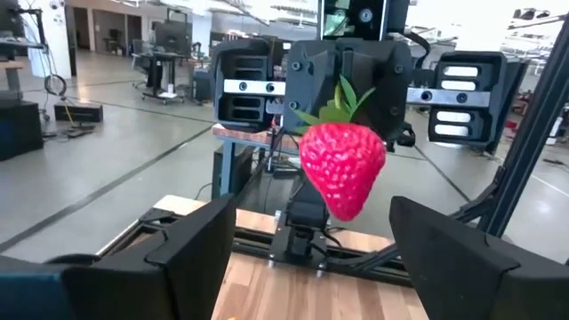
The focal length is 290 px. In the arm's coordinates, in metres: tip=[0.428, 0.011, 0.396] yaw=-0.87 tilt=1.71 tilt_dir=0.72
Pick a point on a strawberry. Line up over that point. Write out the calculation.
Strawberry: pixel (342, 167)
Where the gripper would land: (312, 212)
Offset right in the picture ~ 0.006 m
Offset up in the picture ~ -0.007 m (measured in the arm's xy plane; from this camera angle, the point appears above the landing spot)
Picture right, in the arm's axes = (cos(yaw), sin(yaw)) = (cos(-0.87), sin(-0.87)) = (0.645, -0.764)
Picture up, in the arm's axes = (-sin(yaw), cos(yaw)) = (0.764, 0.645)
Move = offset right * picture right + offset up * picture up = 0.006 * (0.645, -0.764) + (-0.007) * (0.764, 0.645) = (-0.001, -0.009) m
New position = tip + move = (0.428, 0.011) + (-0.001, -0.009) = (0.427, 0.002) m
Length of the move = sqrt((-0.001)**2 + (-0.009)**2) = 0.009 m
Lined up before moving (within 0.02 m)? 0.009 < 0.02, so yes
